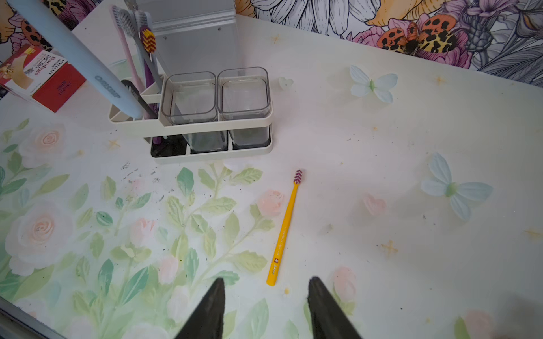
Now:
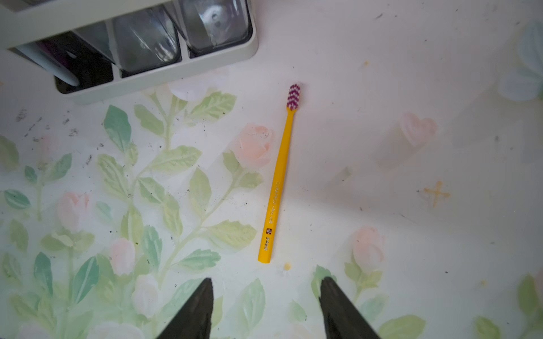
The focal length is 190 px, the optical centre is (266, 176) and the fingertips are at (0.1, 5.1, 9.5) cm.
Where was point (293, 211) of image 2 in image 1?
[293, 249]
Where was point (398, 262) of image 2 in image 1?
[366, 296]
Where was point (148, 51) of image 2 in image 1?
[210, 142]
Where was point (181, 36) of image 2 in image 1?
[230, 138]
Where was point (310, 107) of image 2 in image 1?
[308, 183]
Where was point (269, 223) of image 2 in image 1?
[277, 255]
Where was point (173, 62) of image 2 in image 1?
[223, 150]
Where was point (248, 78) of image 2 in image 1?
[270, 162]
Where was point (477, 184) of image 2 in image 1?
[416, 245]
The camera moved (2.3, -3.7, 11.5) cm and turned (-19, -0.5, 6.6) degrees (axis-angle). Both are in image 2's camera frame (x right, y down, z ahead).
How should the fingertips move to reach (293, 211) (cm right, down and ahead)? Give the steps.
Same point in image 1: (293, 249)
Lens distortion: small, but non-square pixels can throw off triangulation
Estimated depth ≈ 20.9 cm
Right of the camera ≈ 3.0 cm
Down from the camera ≈ 3.5 cm
From the fingertips = (right, down, depth) - fingertips = (3.0, 3.5, 20.9) - (0.1, 5.1, 9.5) = (2.9, -1.6, 11.4) cm
Between the fingers? no
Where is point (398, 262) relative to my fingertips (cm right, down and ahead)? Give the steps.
Same point in image 1: (366, 296)
Lens distortion: small, but non-square pixels can throw off triangulation
Estimated depth ≈ 20.2 cm
Right of the camera ≈ 14.1 cm
Down from the camera ≈ 8.5 cm
From the fingertips = (right, down, depth) - fingertips = (14.1, 8.5, 20.2) - (0.1, 5.1, 9.5) = (14.0, 3.4, 10.7) cm
Between the fingers? no
